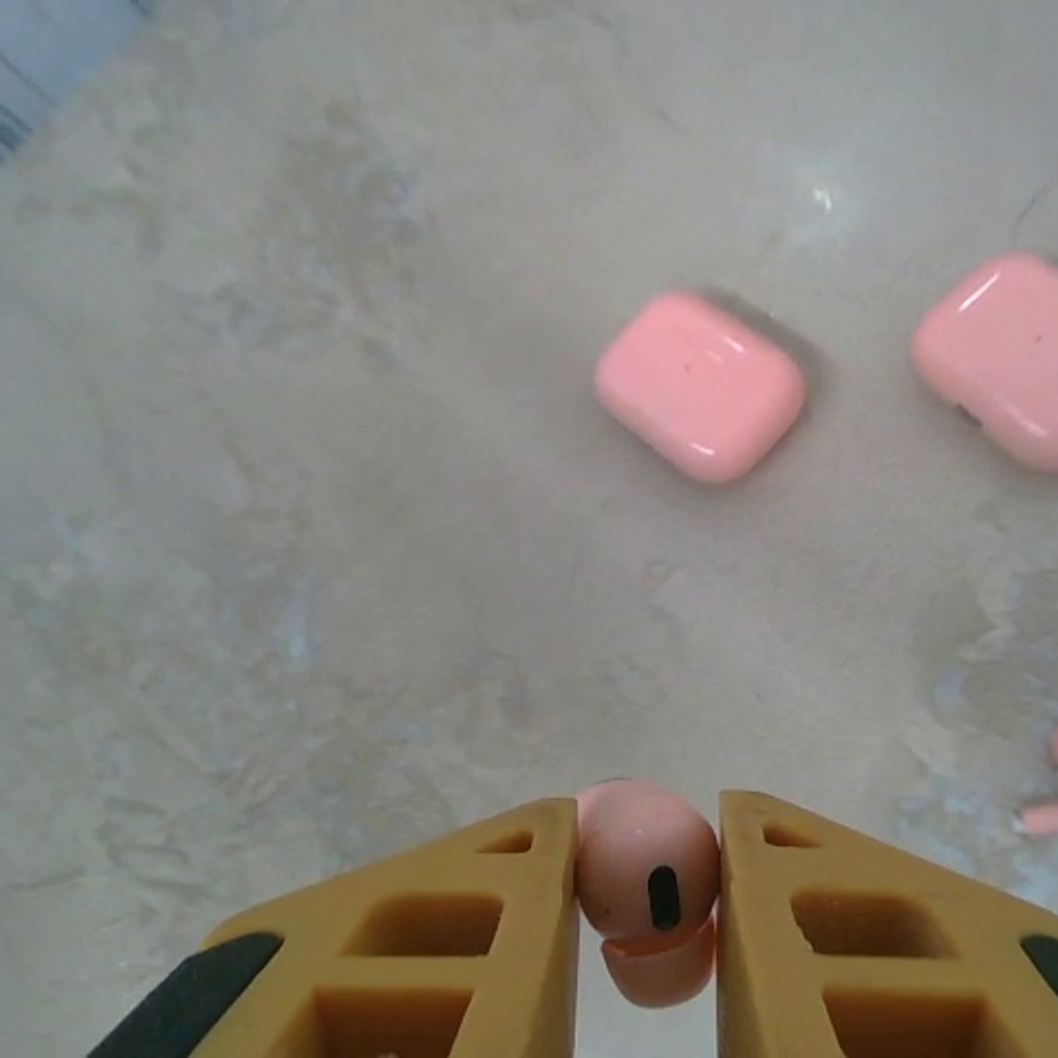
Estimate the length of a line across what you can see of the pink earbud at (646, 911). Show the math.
Physical size: about 2.3 cm
Edge pixels: (646, 783), (646, 1006)
Size in the image = 1006 - 783 = 223 px
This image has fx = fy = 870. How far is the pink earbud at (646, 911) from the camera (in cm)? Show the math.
Depth = focal length * physical size / size in the image = 870 * 2.3 / 223 = 9.0 cm
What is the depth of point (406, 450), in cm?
29.4
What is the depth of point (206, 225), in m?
0.366
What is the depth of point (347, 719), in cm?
26.5
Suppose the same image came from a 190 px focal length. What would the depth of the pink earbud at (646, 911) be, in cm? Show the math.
Depth = focal length * physical size / size in the image = 190 * 2.3 / 223 = 2.0 cm
